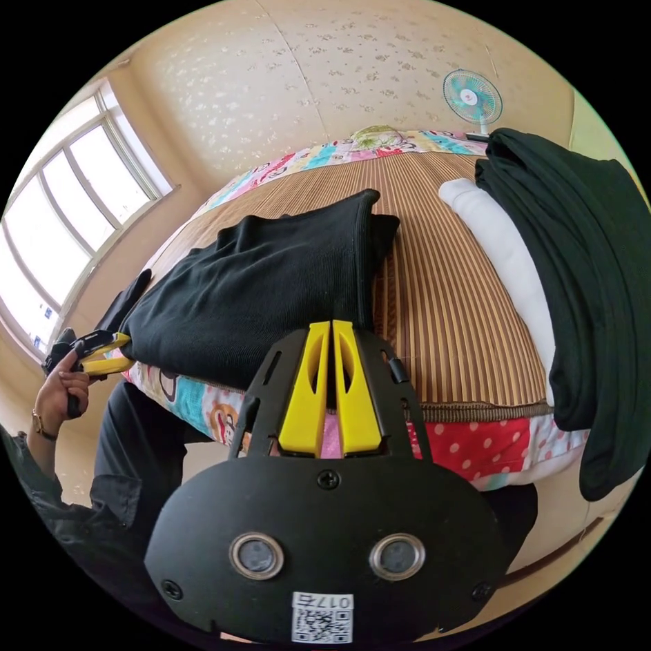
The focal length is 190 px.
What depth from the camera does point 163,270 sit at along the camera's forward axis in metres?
0.566

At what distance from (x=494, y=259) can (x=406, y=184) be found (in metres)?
0.299

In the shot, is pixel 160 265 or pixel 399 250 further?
pixel 160 265

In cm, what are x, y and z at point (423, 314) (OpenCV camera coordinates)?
(9.4, -1.1, 17.2)

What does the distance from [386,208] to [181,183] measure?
202.3 centimetres

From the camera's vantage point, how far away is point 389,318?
18.1cm

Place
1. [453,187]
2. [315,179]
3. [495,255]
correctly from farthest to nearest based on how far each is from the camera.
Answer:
[315,179] → [453,187] → [495,255]

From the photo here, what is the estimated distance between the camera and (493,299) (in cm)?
15.3

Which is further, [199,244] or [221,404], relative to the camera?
[199,244]

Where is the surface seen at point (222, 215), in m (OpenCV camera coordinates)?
(-0.417, -0.447, 0.649)

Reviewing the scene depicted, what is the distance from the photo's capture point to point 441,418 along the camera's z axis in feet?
0.395

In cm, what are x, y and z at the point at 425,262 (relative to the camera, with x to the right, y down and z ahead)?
(11.9, -7.5, 20.5)

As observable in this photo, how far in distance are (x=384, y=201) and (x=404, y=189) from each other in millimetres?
73

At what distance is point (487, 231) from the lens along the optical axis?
160 millimetres

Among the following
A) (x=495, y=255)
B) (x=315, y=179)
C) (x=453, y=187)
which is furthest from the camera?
(x=315, y=179)

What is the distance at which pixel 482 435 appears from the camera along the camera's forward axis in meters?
0.104

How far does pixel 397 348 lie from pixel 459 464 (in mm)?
112

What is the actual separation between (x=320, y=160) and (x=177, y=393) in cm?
100.3

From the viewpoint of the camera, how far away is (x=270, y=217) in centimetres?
42.9

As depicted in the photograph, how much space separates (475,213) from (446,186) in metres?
0.100

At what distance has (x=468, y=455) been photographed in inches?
4.07

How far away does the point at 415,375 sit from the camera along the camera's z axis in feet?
0.473
